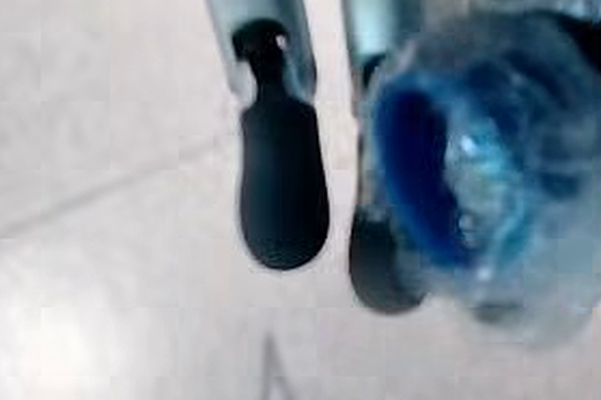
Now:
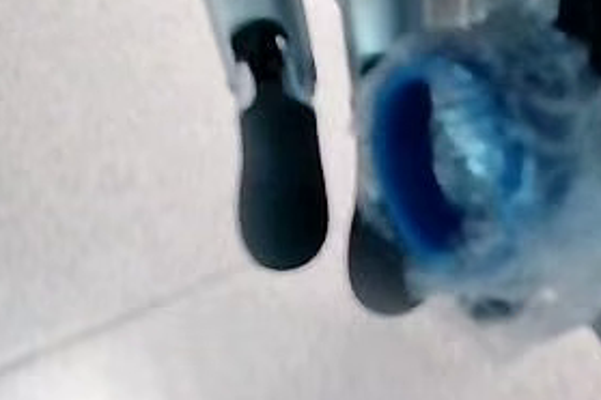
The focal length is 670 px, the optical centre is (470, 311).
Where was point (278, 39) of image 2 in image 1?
on the gripper
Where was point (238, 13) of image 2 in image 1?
on the gripper
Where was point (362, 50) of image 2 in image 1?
on the gripper
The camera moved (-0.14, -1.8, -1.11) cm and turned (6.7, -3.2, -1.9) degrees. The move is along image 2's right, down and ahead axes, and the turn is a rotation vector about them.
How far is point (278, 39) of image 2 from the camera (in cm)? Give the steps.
In image 1: it moves with the camera, so can't triangulate
Estimated depth ~ 11.6 cm
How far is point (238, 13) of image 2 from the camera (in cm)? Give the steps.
In image 1: it moves with the camera, so can't triangulate
Estimated depth ~ 11.2 cm
